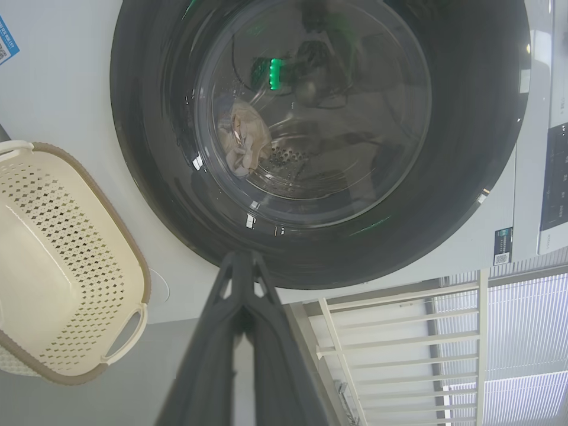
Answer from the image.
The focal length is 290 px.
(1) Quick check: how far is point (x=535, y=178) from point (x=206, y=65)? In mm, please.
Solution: roughly 484mm
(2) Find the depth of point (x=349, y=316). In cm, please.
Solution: roughly 147.0cm
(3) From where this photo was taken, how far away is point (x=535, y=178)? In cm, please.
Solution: roughly 43.0cm
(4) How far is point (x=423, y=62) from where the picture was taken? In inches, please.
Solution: roughly 14.0in
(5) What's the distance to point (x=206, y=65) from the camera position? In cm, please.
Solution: roughly 39.7cm
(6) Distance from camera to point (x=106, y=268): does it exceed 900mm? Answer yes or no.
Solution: no
